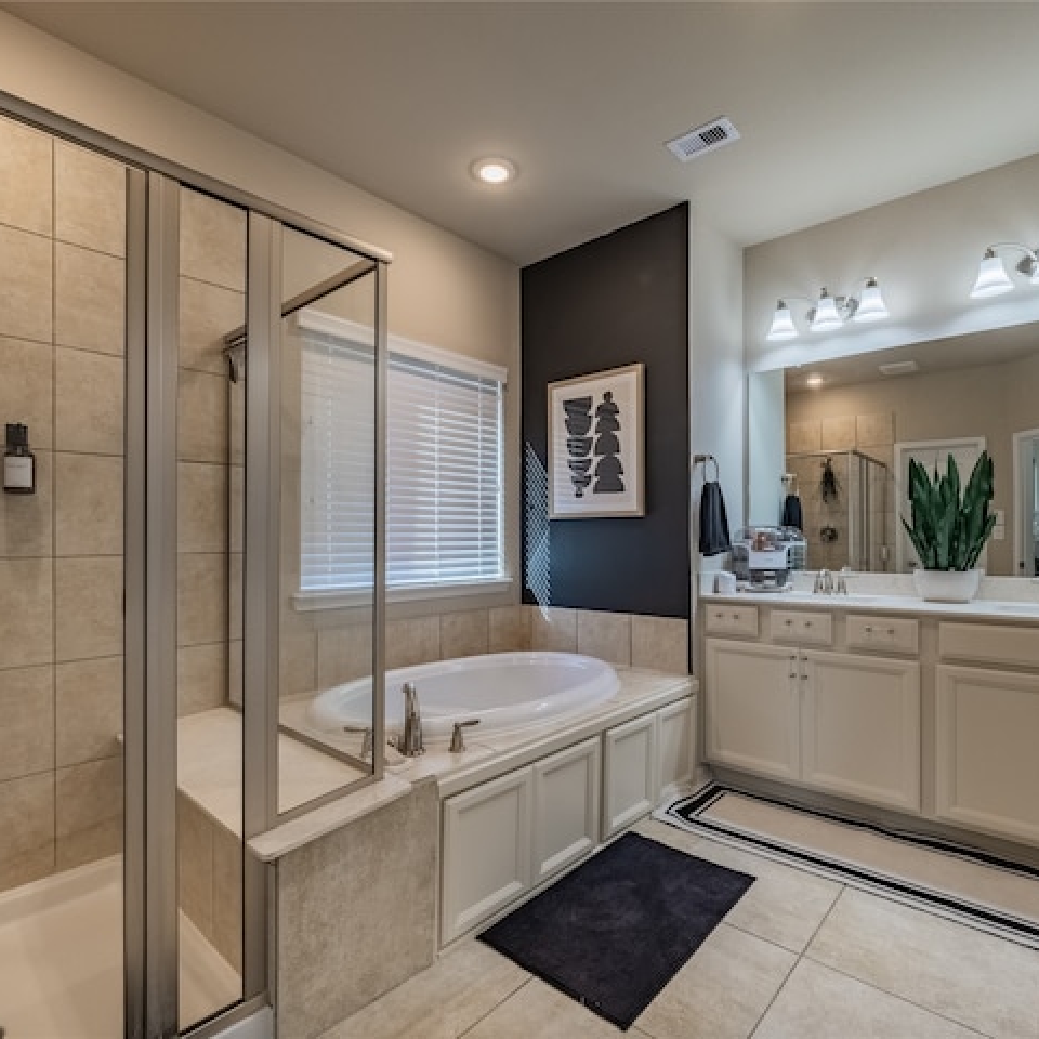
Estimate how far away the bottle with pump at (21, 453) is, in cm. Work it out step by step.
Edge pixels: (20, 422), (19, 493)
Physical size: about 21.6 cm
Apparent size = sqrt((20 - 19)^2 + (493 - 422)^2) = 71 px
Focal length: about 620 px
Depth = focal length * physical size / apparent size = 620 * 21.6 / 71 = 188.6 cm
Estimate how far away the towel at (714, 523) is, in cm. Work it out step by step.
Edge pixels: (711, 480), (715, 555)
Physical size: about 35.4 cm
Apparent size = sqrt((715 - 711)^2 + (555 - 480)^2) = 75 px
Depth = focal length * physical size / apparent size = 620 * 35.4 / 75 = 292.6 cm
